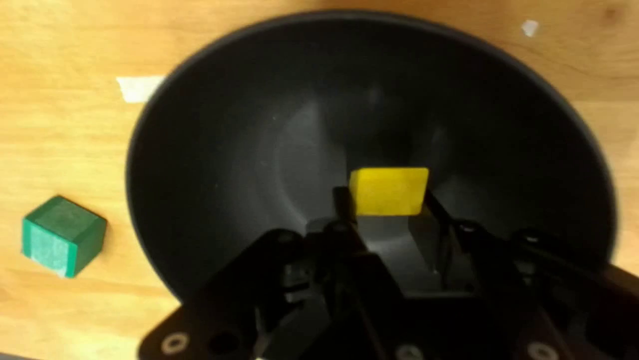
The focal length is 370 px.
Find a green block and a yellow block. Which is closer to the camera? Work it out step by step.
Green block: at (63, 238), depth ~ 22.9 cm
Yellow block: at (391, 192), depth ~ 14.3 cm
Compare the depths: 14.3 < 22.9
Answer: yellow block
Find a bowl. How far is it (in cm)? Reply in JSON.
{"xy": [209, 145], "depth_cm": 16.0}
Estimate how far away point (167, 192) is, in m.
0.158
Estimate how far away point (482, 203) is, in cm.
16.6
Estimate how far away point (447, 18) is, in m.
0.144
